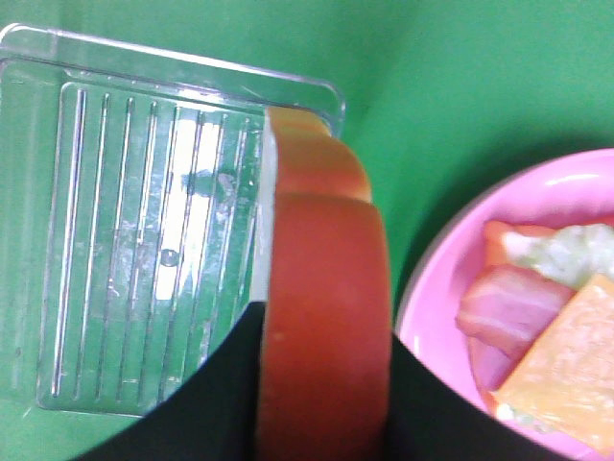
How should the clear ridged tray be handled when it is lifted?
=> It should be gripped gently by its rim and kept level so that it neither cracks nor tips.
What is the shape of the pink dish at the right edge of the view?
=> Round, with a curved rim
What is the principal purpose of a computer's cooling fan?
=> To remove heat from its components
Report the depth value at the spot @ x=326, y=316. In centimetres, please. No need to be exact.
=> Its depth is about 7 cm.
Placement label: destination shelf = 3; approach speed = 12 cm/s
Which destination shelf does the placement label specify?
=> The placement label specifies destination shelf 3.
Please compute the straight-line distance between the spot at pixel x=54, y=103 and the plate @ x=422, y=306. In centimetres, please. No need to be exact.
=> Around 21 cm, point to point.
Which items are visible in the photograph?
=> Clear ridged tray, pink dish with food-like pieces, reddish-orange object, dark gripper parts, green surface
